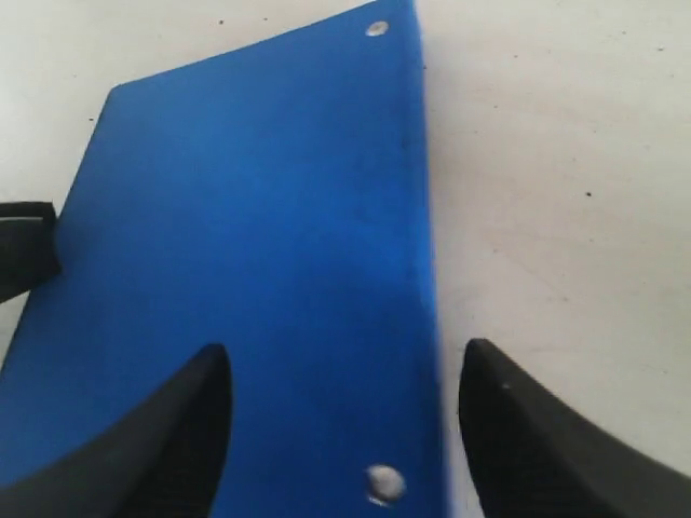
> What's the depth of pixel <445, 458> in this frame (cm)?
approx. 13.4 centimeters
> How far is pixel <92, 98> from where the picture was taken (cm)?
approx. 33.5 centimeters
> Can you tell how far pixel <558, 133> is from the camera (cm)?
approx. 18.1 centimeters
